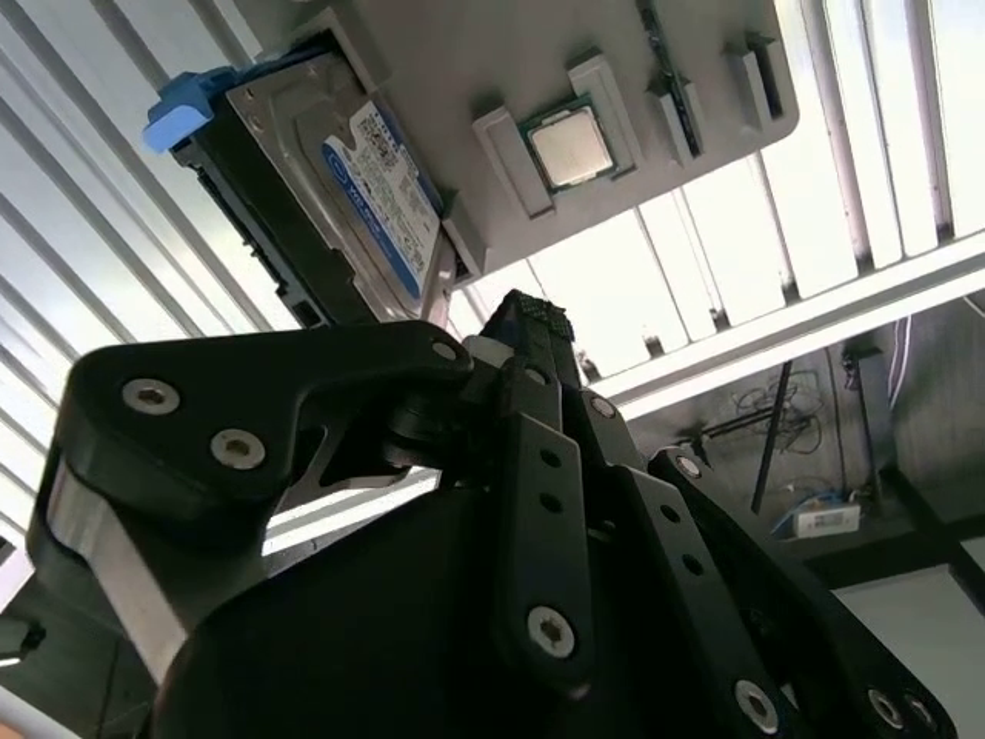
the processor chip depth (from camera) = 282 mm
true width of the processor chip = 31 mm
